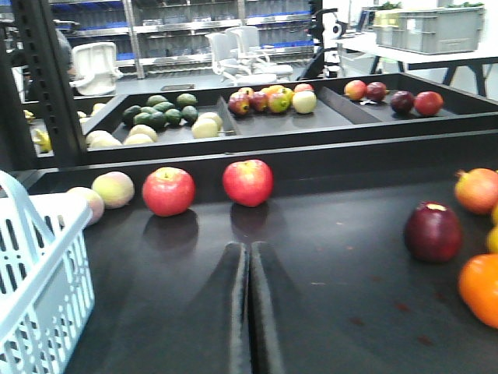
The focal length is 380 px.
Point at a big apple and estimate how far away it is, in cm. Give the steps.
Location: (168, 190)
Opposite edges: (142, 191), (194, 191)
Size in the image = 194 - 142 = 52 px
Actual size: about 9.7 cm
Depth = focal length * actual size / size in the image = 380 * 9.7 / 52 = 70.9 cm
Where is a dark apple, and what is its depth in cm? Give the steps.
Location: (433, 234)
Opposite edges: (433, 202), (433, 262)
Size in the image = 262 - 202 = 60 px
Actual size: about 8.3 cm
Depth = focal length * actual size / size in the image = 380 * 8.3 / 60 = 52.6 cm
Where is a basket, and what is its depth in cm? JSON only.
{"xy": [47, 299], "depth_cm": 38.2}
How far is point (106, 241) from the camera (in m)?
0.68
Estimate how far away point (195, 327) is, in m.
0.07
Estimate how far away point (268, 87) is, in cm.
157.2
